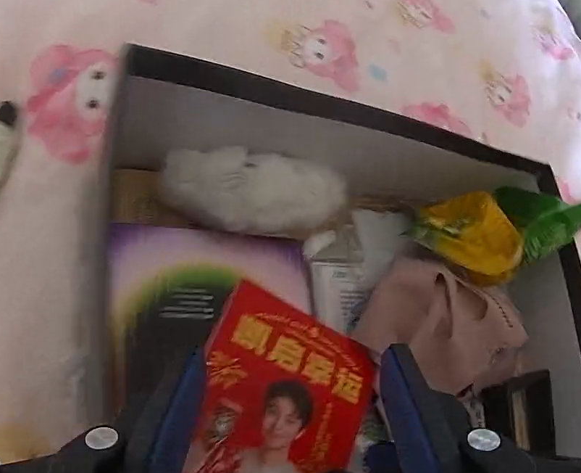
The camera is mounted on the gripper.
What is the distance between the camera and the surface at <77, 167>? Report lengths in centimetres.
Maybe 23.0 cm.
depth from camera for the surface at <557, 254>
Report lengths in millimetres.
Roughly 285 mm from the viewpoint.
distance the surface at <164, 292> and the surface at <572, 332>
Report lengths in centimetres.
About 27.0 cm apart.
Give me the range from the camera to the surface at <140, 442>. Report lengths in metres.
Maybe 0.077 m.
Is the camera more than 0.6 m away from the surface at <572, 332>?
no
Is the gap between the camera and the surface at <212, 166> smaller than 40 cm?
yes
